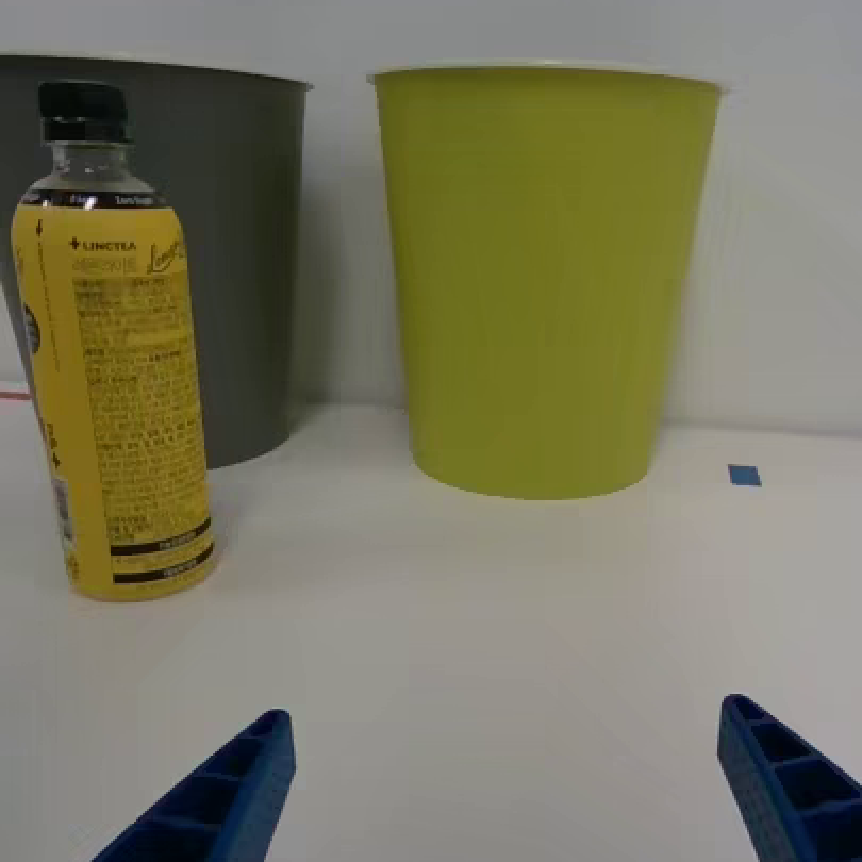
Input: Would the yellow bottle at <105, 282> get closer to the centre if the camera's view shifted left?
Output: yes
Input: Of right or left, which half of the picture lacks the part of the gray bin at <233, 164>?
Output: right
